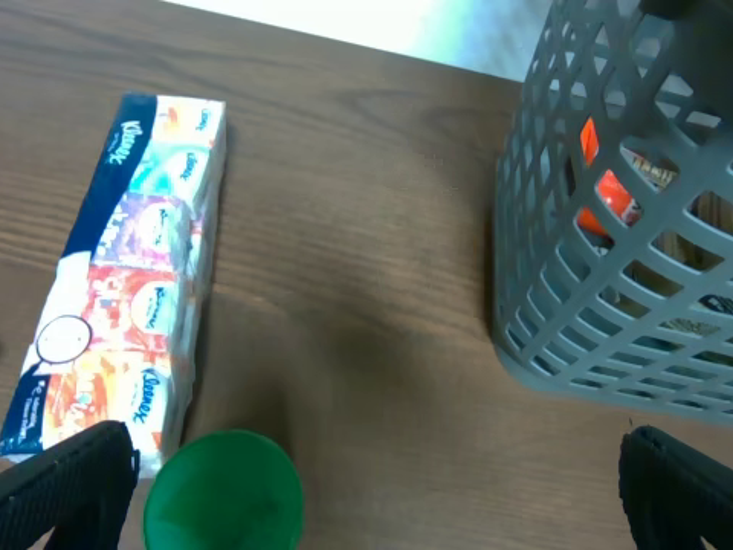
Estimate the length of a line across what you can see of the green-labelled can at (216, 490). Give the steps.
Actual span ~ 6.2 cm
Edge pixels: (151, 490), (301, 490)
Span in pixels = 301 - 151 = 150 px
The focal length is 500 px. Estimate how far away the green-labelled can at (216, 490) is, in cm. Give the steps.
Depth = focal length * actual span / span in pixels = 500 * 6.2 / 150 = 20.7 cm
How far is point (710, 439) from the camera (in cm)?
35.8
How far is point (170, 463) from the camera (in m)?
0.211
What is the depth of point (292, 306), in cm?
35.8
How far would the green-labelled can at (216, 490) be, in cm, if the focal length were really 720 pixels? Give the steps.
Depth = focal length * actual span / span in pixels = 720 * 6.2 / 150 = 29.8 cm
